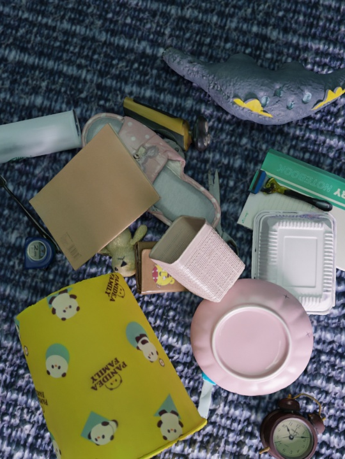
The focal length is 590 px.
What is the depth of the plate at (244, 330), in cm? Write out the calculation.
Edge pixels: (190, 338), (313, 338)
Physical size parallel to the image plane ~ 19.5 cm
Size in pixels = 313 - 190 = 123 px
Depth = focal length * physical size / size in pixels = 590 * 19.5 / 123 = 93.5 cm
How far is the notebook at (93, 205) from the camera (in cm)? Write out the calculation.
Edge pixels: (49, 232), (135, 161)
Physical size parallel to the image plane ~ 18.2 cm
Size in pixels = sqrt((135 - 49)**2 + (232 - 161)**2) = 112 px
Depth = focal length * physical size / size in pixels = 590 * 18.2 / 112 = 95.9 cm
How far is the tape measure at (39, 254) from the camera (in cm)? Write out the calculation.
Edge pixels: (39, 236), (39, 269)
Physical size parallel to the image plane ~ 5.7 cm
Size in pixels = 269 - 236 = 33 px
Depth = focal length * physical size / size in pixels = 590 * 5.7 / 33 = 101.9 cm
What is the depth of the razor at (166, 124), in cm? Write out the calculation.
Edge pixels: (124, 115), (211, 137)
Physical size parallel to the image plane ~ 15.6 cm
Size in pixels = sqrt((211 - 124)**2 + (137 - 115)**2) = 90 px
Depth = focal length * physical size / size in pixels = 590 * 15.6 / 90 = 102.3 cm
